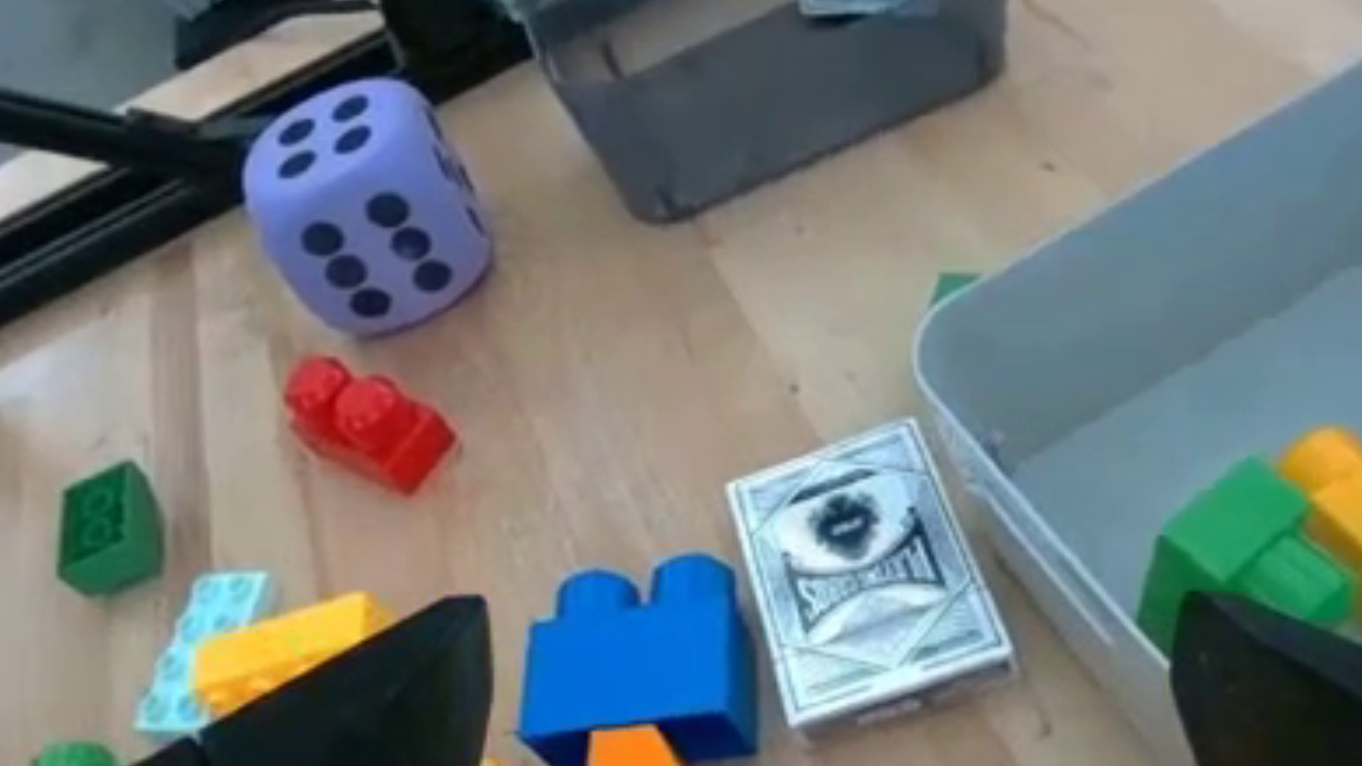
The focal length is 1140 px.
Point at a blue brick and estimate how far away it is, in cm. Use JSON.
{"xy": [631, 662], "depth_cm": 32.8}
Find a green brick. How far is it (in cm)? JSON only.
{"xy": [110, 512], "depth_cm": 45.4}
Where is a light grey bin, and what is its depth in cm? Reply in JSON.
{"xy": [1230, 316], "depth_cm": 35.9}
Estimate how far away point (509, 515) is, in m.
0.419
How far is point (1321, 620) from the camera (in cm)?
25.1
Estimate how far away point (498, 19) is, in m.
0.608
